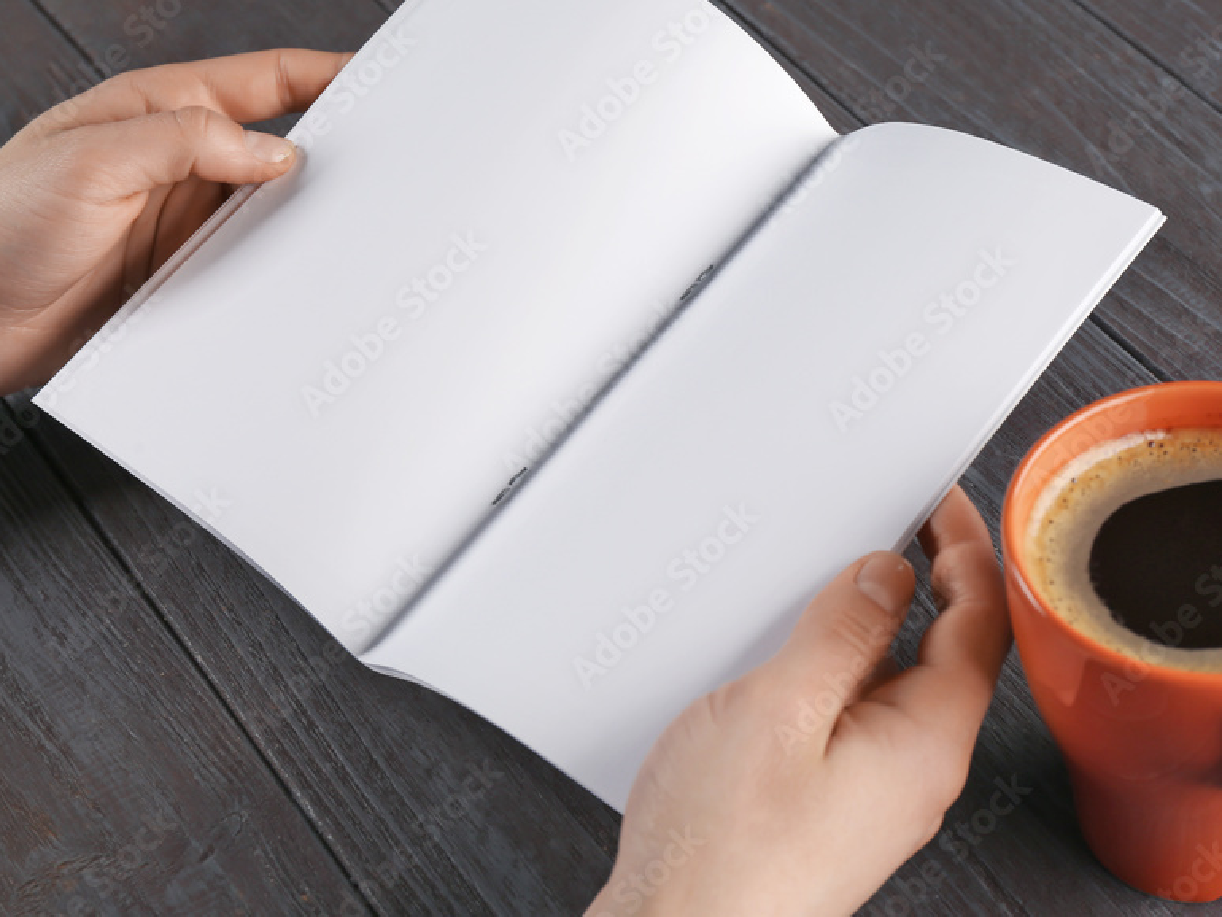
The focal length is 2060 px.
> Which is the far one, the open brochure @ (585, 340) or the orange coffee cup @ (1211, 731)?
open brochure
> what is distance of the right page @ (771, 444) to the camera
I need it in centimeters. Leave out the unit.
47.2
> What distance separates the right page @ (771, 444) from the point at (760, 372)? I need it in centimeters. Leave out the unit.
2.1
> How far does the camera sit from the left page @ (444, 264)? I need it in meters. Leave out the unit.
0.489
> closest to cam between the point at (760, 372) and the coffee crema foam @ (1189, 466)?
coffee crema foam @ (1189, 466)
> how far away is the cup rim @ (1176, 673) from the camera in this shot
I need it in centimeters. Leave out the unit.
37.5
